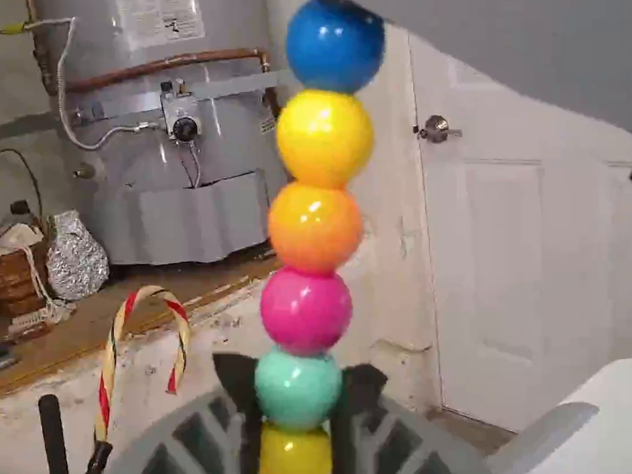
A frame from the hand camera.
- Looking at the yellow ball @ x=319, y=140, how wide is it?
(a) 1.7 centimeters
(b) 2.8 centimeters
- a
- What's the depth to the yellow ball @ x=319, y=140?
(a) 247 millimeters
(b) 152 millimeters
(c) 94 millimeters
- c
